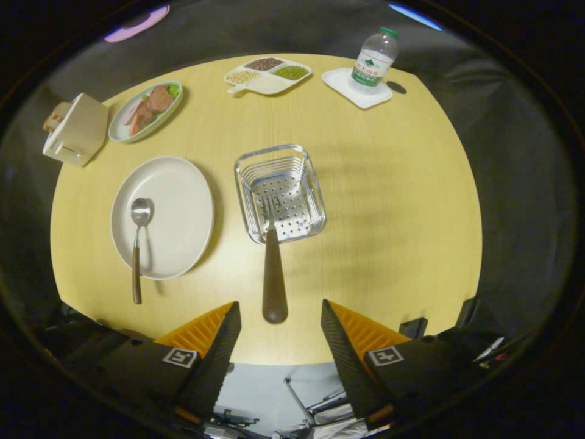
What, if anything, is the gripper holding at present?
Nothing; it is empty.
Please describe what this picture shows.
A wide-angle view from above an open gripper shows a pale wooden table set with a white plate and spoon, a metal basket with a dark-handled utensil resting in it, dishes of food, a toaster-like object and a plastic bottle.
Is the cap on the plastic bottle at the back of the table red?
No, the cap is green.
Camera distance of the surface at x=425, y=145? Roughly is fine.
It's roughly 31 centimetres from the lens.
